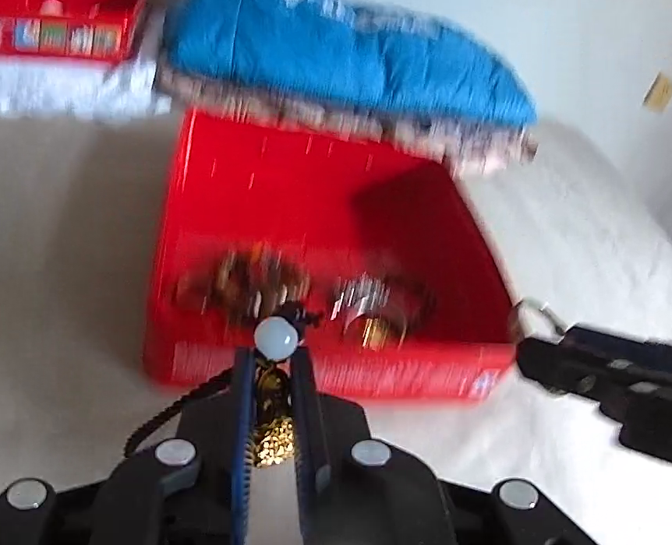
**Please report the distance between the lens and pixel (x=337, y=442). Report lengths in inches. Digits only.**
3.4

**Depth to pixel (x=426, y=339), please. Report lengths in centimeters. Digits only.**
37.0

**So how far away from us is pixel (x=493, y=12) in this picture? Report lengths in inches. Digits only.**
29.2

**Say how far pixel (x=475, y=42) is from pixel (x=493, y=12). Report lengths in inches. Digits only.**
8.0

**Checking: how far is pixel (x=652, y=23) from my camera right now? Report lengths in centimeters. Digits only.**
78.0

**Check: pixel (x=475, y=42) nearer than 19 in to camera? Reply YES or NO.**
NO

